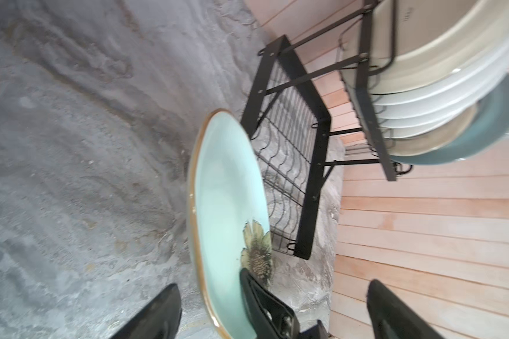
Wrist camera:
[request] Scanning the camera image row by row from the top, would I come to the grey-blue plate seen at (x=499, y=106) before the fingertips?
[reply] yes
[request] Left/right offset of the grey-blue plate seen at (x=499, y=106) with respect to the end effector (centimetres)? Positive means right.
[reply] 35.0
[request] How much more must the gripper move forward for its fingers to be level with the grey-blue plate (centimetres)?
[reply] 25.0
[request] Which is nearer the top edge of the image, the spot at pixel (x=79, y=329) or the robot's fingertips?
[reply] the robot's fingertips
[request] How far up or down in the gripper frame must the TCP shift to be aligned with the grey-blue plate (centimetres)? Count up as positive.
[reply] 4.9
